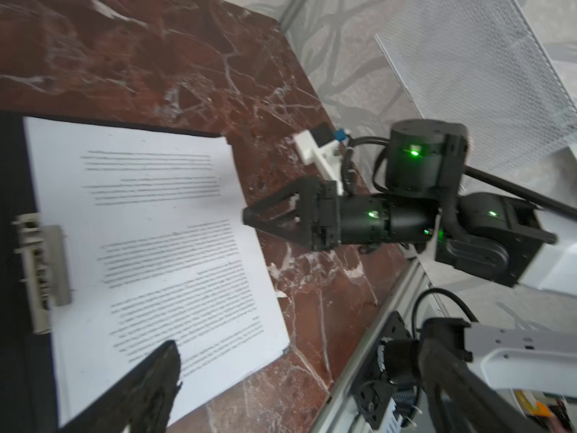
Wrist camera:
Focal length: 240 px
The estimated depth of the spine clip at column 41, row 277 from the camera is 0.218 meters.
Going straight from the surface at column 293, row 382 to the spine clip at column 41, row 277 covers 0.286 meters.
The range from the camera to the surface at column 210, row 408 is 0.255 meters.
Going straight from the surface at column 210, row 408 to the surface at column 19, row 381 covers 0.153 meters.
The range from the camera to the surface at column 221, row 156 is 0.377 meters.
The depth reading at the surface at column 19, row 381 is 0.191 meters.
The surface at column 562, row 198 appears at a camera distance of 0.442 meters.
